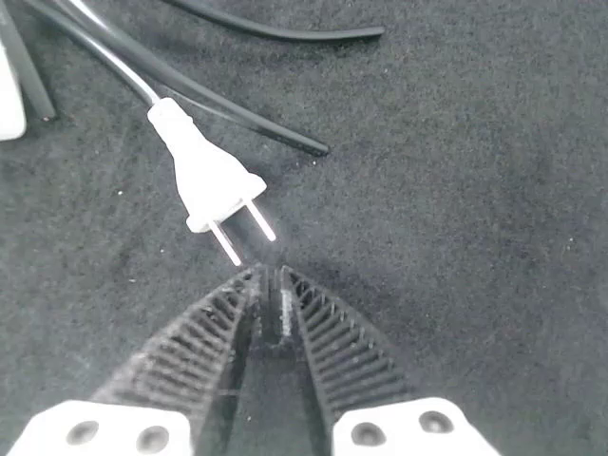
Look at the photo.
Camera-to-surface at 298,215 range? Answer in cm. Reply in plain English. About 13.4 centimetres.
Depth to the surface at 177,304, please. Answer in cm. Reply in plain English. Its depth is about 12.8 centimetres.
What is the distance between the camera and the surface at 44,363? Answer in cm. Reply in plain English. It's roughly 12.2 centimetres from the lens.
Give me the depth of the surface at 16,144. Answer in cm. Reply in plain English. Somewhere near 12.3 centimetres.
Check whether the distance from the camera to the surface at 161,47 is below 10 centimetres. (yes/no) no
